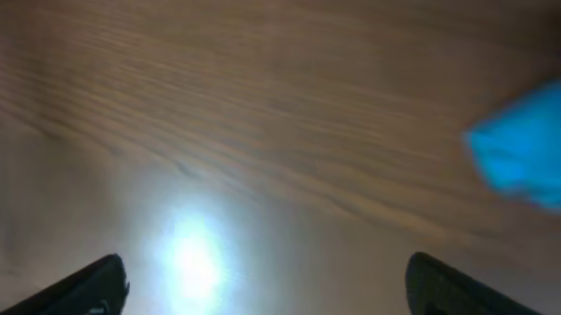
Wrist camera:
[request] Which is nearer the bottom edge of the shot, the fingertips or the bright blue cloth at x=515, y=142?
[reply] The fingertips.
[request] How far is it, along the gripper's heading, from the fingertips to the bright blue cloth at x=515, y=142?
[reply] 0.174 m.
